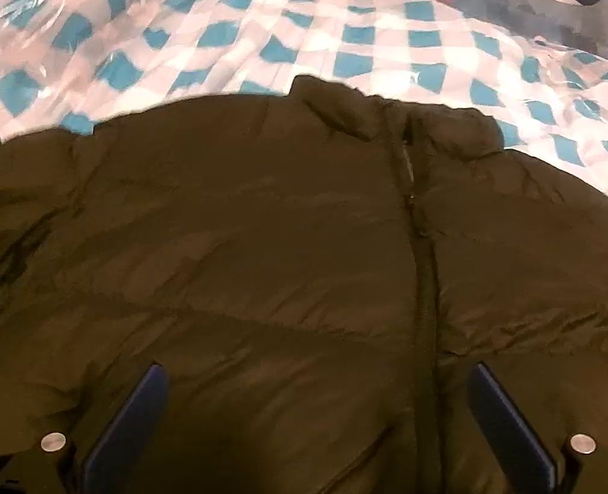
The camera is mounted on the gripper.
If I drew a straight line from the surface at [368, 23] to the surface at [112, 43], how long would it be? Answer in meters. Just about 0.426m.
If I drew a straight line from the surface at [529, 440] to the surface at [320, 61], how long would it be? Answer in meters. Just about 0.539m.
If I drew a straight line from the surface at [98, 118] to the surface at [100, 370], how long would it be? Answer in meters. Just about 0.327m.
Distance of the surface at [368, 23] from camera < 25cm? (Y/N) N
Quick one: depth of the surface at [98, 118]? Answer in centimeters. Somewhere near 36.4cm.
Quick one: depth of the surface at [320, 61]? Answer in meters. About 0.501m.
